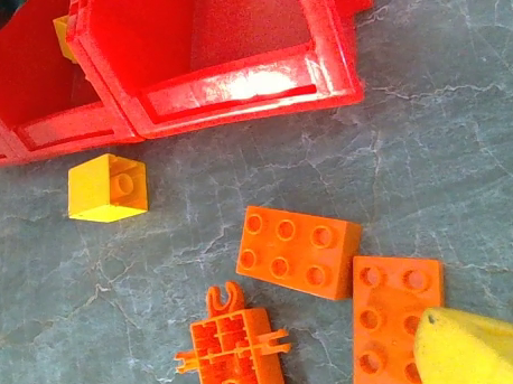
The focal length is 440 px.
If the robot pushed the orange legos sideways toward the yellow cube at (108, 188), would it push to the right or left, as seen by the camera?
Left.
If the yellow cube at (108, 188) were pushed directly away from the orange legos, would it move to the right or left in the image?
Left.
